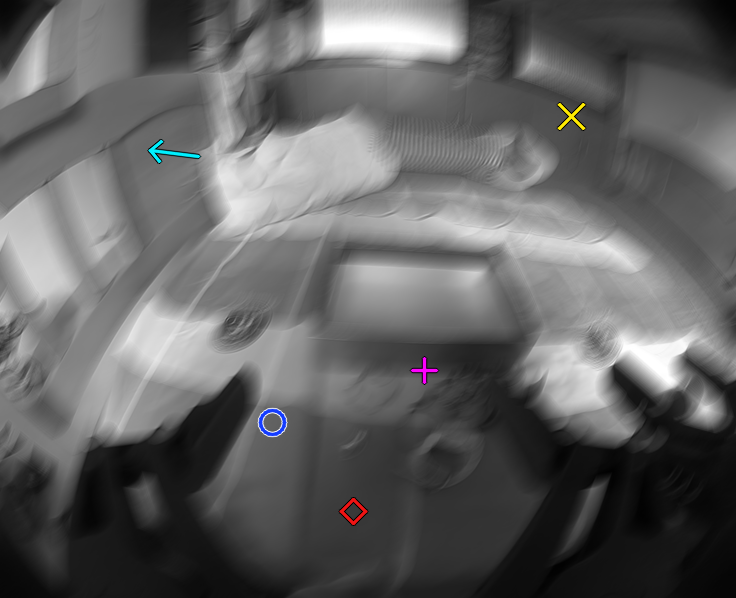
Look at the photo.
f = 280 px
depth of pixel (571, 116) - 102.2 centimetres
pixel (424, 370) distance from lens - 35.8 centimetres
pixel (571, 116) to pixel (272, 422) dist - 181.9 centimetres
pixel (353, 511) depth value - 22.3 centimetres
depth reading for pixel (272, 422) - 30.1 centimetres
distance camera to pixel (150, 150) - 40.9 centimetres
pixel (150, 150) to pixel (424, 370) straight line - 67.1 centimetres
